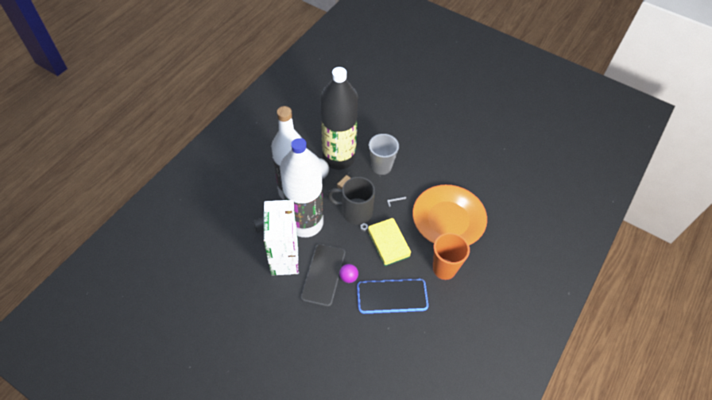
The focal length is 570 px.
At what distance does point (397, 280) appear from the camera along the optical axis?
134.2 cm

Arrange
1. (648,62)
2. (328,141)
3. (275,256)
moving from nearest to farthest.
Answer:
1. (275,256)
2. (328,141)
3. (648,62)

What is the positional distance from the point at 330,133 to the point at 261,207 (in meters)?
0.258

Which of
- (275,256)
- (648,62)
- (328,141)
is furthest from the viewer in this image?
(648,62)

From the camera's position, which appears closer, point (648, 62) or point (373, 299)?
point (373, 299)

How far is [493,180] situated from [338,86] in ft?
1.646

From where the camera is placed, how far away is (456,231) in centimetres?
142.4

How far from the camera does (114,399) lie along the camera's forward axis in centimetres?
118.5

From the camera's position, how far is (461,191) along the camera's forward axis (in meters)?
1.474

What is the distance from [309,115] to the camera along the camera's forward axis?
162.4 cm

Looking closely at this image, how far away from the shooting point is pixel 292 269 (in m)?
1.332

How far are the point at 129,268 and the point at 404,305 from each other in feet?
2.125

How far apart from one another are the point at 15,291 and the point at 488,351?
1837 mm

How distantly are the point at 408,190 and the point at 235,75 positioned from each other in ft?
5.405

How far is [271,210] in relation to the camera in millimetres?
1247

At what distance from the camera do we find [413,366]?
1.241m

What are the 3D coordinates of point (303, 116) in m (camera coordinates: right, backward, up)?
(-0.147, -1.621, 0.237)

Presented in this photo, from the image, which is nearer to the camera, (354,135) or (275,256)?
(275,256)

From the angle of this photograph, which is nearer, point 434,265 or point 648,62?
point 434,265

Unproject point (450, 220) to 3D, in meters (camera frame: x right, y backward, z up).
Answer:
(0.239, -1.442, -0.051)

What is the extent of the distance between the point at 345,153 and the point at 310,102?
0.264 m

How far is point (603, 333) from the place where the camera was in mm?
2158

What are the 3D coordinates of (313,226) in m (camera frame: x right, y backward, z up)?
(-0.102, -1.378, -0.064)
